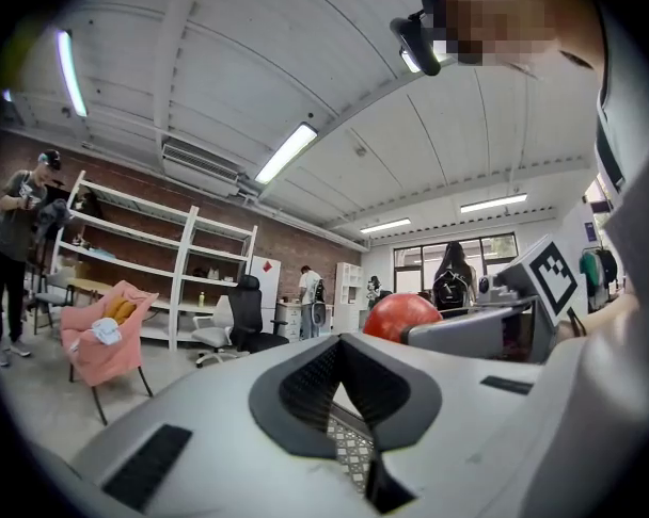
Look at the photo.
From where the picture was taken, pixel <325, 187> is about 2.64 m away.
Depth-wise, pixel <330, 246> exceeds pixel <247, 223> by 1.35 m.
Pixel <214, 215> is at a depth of 2.41 m.
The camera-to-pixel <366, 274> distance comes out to 4.42 m.
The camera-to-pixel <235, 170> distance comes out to 2.05 m.
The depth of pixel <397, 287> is 3.84 m.
